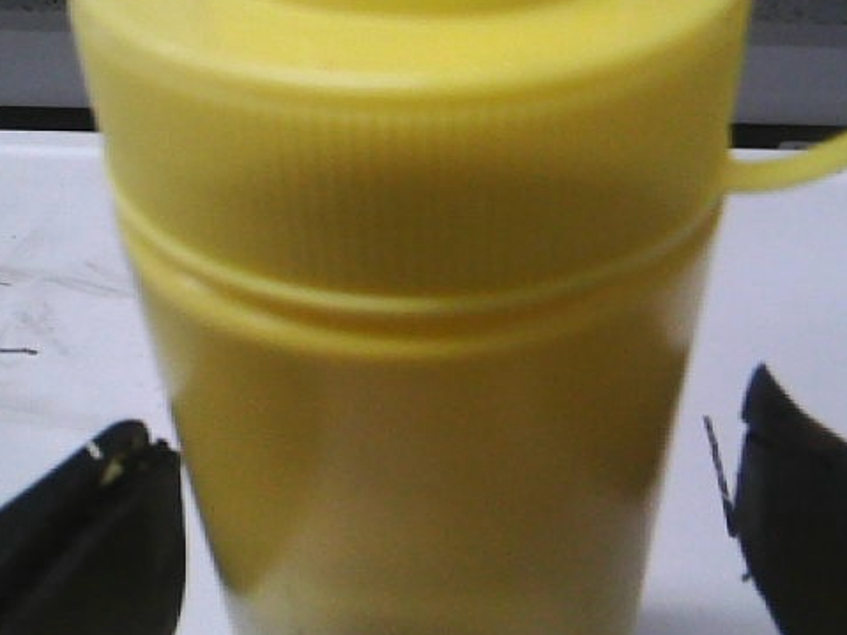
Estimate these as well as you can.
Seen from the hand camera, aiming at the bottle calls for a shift up.
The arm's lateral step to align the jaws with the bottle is 0.004 m to the left.
